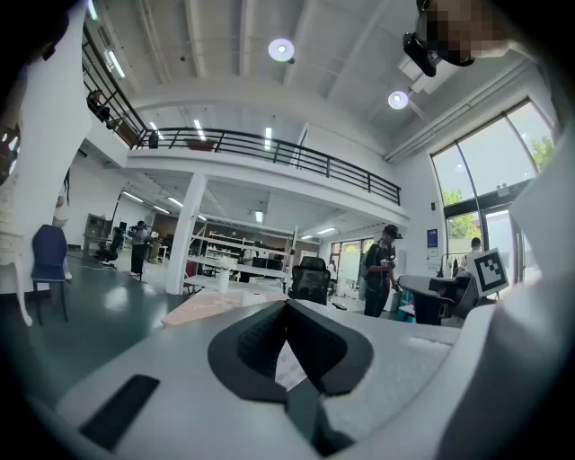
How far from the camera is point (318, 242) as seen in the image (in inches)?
237.29

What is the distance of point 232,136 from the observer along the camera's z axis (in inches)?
113.26

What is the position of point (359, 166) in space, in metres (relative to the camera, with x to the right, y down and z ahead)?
(2.135, -1.838, 3.395)

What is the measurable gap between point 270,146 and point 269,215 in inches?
95.41

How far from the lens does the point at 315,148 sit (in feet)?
10.70

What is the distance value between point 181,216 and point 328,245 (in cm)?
526.4

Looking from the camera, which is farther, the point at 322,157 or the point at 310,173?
the point at 322,157

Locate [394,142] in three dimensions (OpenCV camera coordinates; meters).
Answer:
(3.960, -3.198, 3.593)

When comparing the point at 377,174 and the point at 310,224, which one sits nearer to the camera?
the point at 377,174

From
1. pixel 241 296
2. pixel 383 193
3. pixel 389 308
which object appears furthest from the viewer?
pixel 383 193

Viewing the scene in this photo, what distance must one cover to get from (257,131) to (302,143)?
2.06m

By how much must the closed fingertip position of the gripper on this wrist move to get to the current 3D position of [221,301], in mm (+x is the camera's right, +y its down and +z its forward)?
(-409, 393, 641)

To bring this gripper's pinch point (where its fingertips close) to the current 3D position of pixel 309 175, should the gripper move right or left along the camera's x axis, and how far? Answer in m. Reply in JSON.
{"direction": "right", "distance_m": 0.478}

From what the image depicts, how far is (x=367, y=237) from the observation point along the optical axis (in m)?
4.39

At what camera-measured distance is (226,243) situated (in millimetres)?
2294

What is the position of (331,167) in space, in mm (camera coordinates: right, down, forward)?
(1152, -1561, 3076)

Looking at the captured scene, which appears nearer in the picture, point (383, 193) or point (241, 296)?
point (241, 296)

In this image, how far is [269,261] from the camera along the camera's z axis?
317.0 cm

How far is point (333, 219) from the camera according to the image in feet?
12.81

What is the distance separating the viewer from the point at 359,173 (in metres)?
3.23

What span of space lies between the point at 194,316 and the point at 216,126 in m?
6.68

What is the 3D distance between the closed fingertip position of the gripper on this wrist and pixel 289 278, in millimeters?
2424

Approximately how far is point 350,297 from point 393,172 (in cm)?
473.2

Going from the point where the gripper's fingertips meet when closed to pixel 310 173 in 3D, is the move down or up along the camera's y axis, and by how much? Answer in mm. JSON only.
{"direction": "up", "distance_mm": 1205}

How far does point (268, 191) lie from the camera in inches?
130.70

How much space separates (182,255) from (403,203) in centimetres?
561.7

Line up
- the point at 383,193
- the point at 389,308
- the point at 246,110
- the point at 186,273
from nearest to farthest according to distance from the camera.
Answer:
1. the point at 186,273
2. the point at 389,308
3. the point at 383,193
4. the point at 246,110
